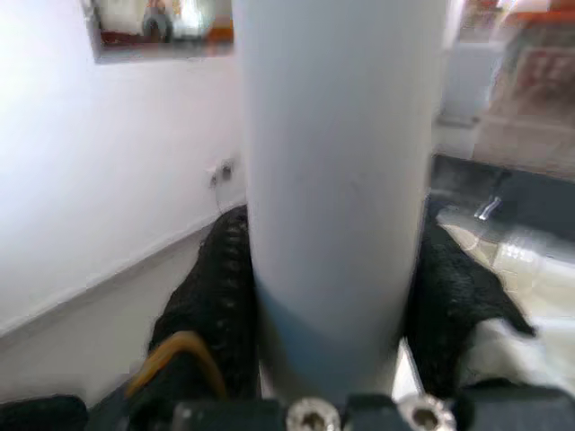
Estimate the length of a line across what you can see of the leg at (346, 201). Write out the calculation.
Actual span ≈ 2.9 cm
Edge pixels: (248, 201), (422, 201)
Span in pixels = 422 - 248 = 174 px
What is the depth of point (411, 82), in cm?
5.7
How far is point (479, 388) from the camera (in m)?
0.060
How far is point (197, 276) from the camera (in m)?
0.067
